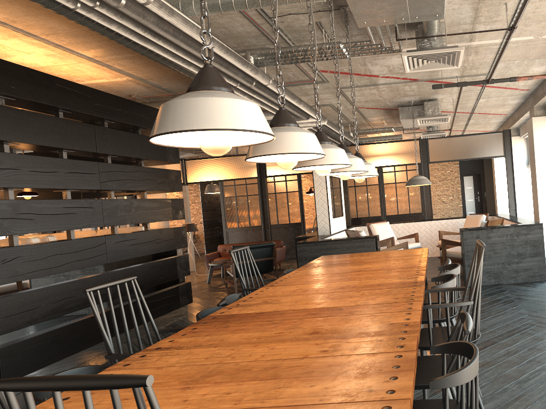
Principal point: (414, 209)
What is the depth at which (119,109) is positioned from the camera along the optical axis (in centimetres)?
500

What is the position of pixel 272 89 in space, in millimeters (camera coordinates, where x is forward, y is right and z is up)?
(5056, -1611, 1367)

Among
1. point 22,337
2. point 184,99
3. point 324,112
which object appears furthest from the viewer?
point 324,112

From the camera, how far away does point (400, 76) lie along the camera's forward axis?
6.41 m

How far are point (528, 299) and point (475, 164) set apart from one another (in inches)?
504

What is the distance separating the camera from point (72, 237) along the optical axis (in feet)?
14.3

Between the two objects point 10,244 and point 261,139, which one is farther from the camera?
point 10,244

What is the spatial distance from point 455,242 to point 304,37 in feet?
12.4

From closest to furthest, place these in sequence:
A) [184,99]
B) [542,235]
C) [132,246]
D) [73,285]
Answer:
1. [184,99]
2. [73,285]
3. [132,246]
4. [542,235]

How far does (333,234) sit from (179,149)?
6425mm

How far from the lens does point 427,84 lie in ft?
22.9

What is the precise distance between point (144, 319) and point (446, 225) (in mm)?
7689

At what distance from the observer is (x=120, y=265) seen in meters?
4.88

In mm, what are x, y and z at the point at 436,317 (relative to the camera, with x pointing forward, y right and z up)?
(3163, 165, -772)

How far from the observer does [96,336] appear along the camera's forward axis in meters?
4.40

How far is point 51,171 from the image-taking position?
4033 millimetres

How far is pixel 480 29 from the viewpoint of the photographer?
4815 mm

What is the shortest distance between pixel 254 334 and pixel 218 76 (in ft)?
3.68

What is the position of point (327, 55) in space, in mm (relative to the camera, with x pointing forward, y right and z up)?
(4639, -905, 1606)

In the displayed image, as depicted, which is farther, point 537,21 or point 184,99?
point 537,21

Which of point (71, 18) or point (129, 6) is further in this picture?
point (71, 18)

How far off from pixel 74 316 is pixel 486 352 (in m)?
3.88

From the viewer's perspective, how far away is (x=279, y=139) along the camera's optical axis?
6.22 ft
